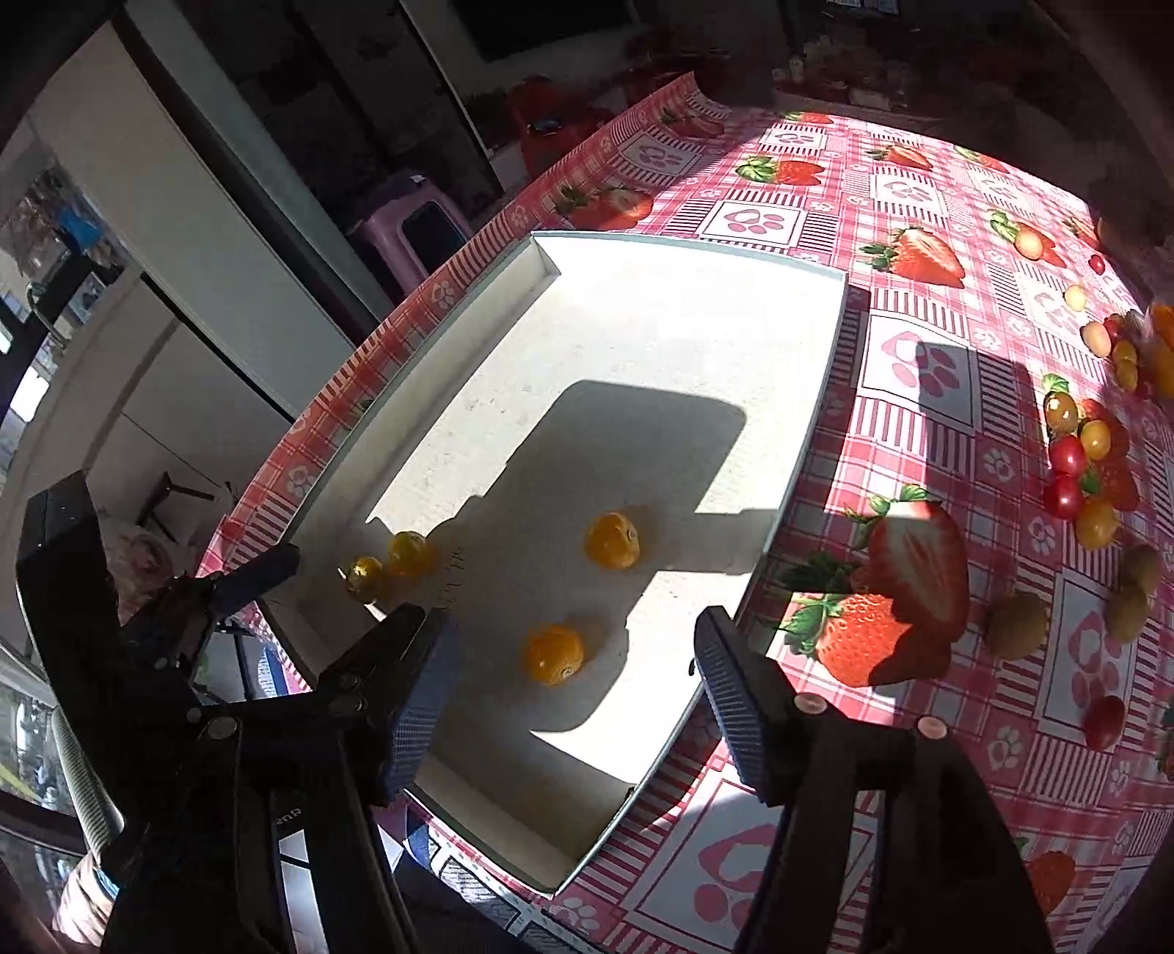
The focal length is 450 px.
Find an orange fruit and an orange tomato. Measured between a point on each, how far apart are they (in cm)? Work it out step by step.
Orange fruit: at (552, 660), depth ≈ 14.9 cm
Orange tomato: at (409, 555), depth ≈ 18.9 cm
Difference across the image ≈ 7.2 cm
Depth difference = 18.9 − 14.9 = 4.0 cm
Straight-line distance = √(difference across the image² + depth difference²) = √(7.2² + 4.0²) = 8.2 cm
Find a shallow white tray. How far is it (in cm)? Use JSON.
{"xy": [650, 379], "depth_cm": 21.6}
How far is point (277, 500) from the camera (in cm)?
21.9
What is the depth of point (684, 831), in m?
0.122
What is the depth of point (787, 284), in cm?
19.9
